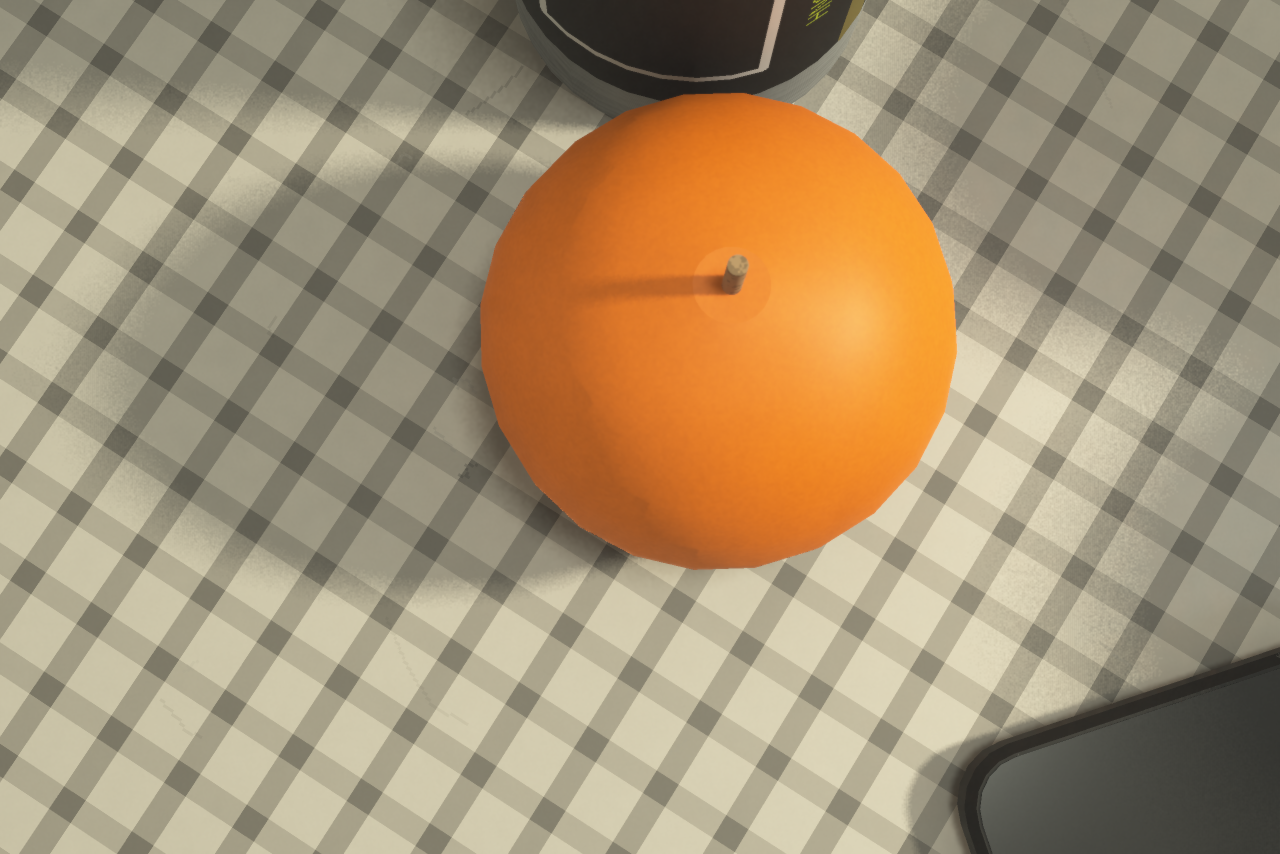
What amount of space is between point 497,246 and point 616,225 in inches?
1.04

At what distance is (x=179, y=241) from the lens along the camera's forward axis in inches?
9.65

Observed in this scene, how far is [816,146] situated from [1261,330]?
0.317 feet

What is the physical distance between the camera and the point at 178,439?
0.790 feet

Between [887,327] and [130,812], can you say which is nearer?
[887,327]

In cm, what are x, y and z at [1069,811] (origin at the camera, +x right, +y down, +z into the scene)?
(6.5, 5.8, 22.6)

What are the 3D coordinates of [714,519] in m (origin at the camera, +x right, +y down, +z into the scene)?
(0.009, 0.012, 0.191)

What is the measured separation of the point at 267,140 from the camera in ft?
0.81

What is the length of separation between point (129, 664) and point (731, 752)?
3.76 inches

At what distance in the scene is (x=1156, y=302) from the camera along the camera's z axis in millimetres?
245

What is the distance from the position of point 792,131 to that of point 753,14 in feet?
0.07

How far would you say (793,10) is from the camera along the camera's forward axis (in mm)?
205

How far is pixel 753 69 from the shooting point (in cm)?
22.2

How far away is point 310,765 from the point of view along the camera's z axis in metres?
0.23

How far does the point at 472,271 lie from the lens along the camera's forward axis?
245 mm

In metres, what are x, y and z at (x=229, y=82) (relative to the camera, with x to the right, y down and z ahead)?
(-0.068, -0.057, 0.249)

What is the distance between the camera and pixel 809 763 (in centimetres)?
23.5

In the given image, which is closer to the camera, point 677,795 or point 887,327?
point 887,327

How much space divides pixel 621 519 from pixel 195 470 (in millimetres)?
82

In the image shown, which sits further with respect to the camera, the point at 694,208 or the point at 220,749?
the point at 220,749
